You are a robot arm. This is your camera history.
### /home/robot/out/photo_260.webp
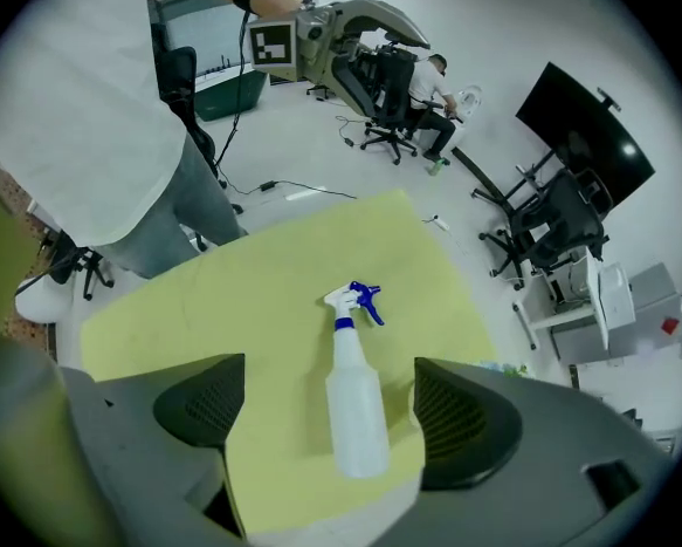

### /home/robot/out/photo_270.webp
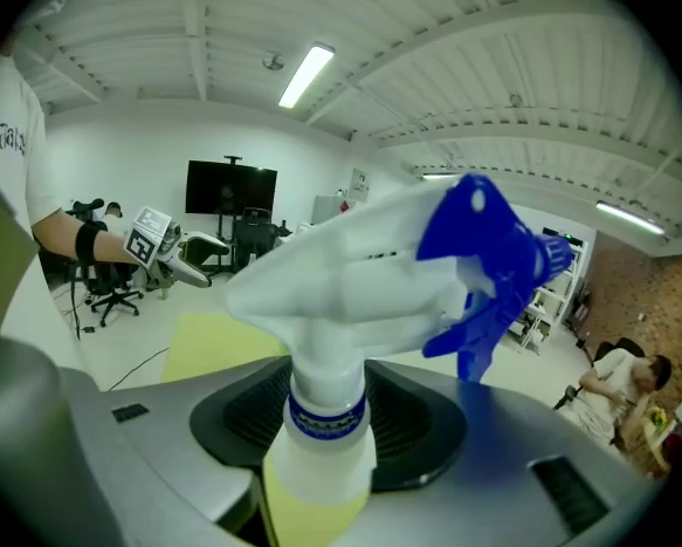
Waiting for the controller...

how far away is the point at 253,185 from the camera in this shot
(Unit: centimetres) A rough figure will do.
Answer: 215 cm
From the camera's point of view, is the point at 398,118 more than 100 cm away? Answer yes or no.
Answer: yes
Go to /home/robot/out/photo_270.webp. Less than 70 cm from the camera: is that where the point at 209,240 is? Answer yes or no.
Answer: yes
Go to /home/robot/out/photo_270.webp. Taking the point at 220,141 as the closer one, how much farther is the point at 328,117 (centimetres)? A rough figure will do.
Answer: 53 cm
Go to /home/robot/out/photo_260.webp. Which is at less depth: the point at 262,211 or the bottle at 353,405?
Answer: the bottle at 353,405
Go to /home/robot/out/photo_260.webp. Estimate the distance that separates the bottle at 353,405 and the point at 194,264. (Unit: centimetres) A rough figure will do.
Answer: 38 cm
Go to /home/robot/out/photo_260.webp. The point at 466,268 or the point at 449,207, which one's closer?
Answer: the point at 466,268
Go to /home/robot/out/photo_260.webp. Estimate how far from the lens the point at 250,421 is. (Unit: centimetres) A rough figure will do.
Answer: 22 cm
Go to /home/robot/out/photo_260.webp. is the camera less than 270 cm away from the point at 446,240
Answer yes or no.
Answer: yes
